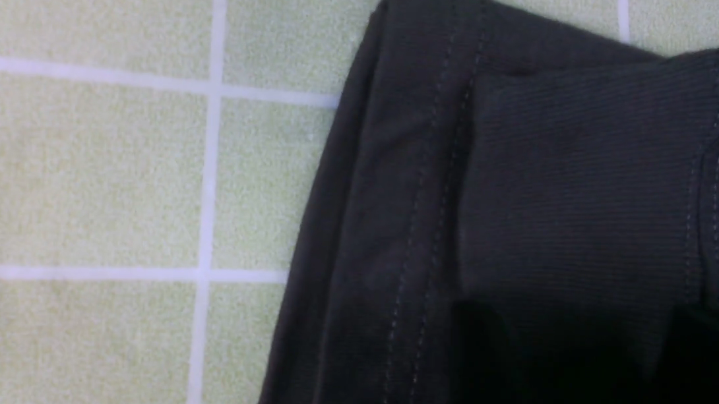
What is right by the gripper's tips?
Dark fabric
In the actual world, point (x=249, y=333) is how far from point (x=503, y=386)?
They're about 5.0 centimetres apart.
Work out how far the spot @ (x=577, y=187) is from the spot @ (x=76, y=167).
I get 9.6 centimetres.
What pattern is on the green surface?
A grid of pale lines
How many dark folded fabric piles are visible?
One
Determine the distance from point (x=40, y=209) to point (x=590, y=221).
roughly 10.4 centimetres
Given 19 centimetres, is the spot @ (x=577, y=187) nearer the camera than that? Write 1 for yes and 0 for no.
1
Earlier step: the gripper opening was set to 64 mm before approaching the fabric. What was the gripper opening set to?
The gripper opening was set to 64 mm.
